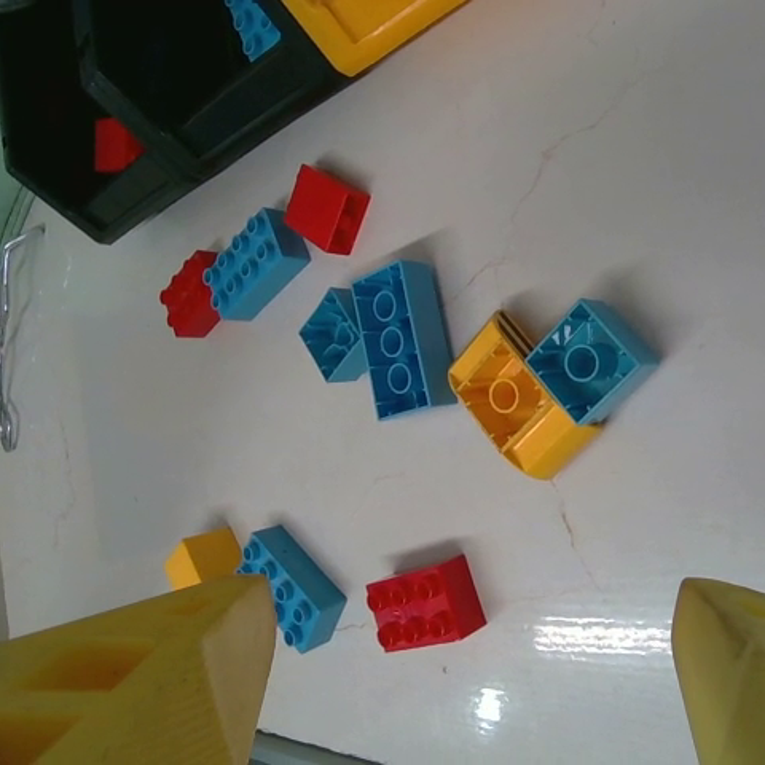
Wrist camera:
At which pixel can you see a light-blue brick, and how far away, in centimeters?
(595, 359), 21.3 centimeters
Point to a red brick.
(424, 603)
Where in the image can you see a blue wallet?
I don't see the blue wallet anywhere in the frame.
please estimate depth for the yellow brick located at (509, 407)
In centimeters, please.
23.5 centimeters.
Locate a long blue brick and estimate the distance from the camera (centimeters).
(400, 338), 26.4 centimeters
